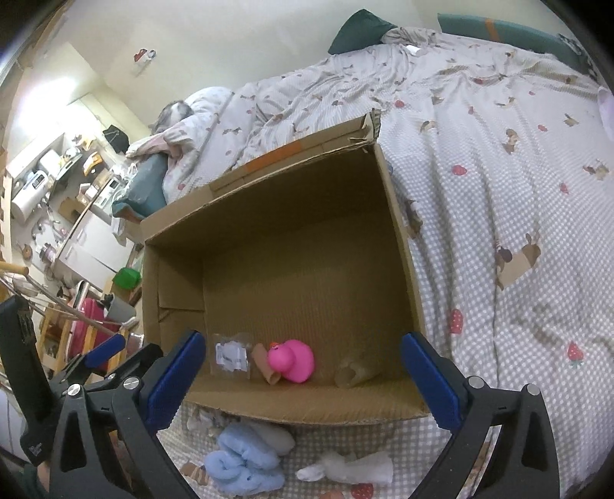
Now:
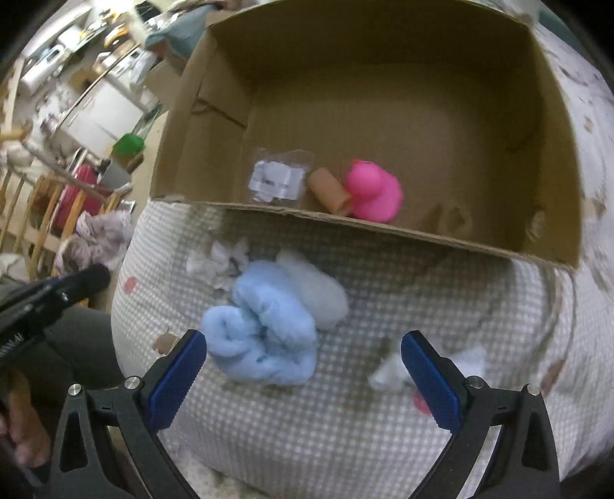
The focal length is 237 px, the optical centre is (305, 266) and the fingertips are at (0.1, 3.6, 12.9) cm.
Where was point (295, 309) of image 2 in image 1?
[262, 448]
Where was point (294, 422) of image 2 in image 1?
out of view
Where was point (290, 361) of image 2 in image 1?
[268, 475]
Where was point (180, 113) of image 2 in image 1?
[150, 326]
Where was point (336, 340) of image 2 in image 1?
[291, 461]
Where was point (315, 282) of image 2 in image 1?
[270, 431]
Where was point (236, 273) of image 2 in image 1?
[220, 427]
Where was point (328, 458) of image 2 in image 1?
out of view
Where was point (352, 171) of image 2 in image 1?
[270, 355]
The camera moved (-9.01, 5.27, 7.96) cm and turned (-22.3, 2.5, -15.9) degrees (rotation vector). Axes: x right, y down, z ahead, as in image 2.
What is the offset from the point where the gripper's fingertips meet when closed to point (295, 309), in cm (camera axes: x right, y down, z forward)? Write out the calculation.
Match in image 1: (262, 448)
Lens distortion: too large to triangulate
Depth ≈ 12.4 cm
Right of the camera = (x - centre x) · depth / focal length = (295 - 305) · 12.4 / 237 = -0.5 cm
Down from the camera = (y - centre y) · depth / focal length = (309 - 266) · 12.4 / 237 = 2.2 cm
Offset = (right, down, depth) - fingertips = (-0.5, 2.2, 12.4) - (0.1, 3.6, 12.9) = (-0.6, -1.4, -0.5) cm
Between the fingers? maybe
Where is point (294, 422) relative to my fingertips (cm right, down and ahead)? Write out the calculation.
Match in image 1: out of view, so can't triangulate
Depth ≈ 14.4 cm
Right of the camera ≈ -0.8 cm
Down from the camera ≈ 11.4 cm
Offset = (right, down, depth) - fingertips = (-0.8, 11.4, 14.4) - (0.1, 3.6, 12.9) = (-0.9, 7.8, 1.5) cm
Between the fingers? no
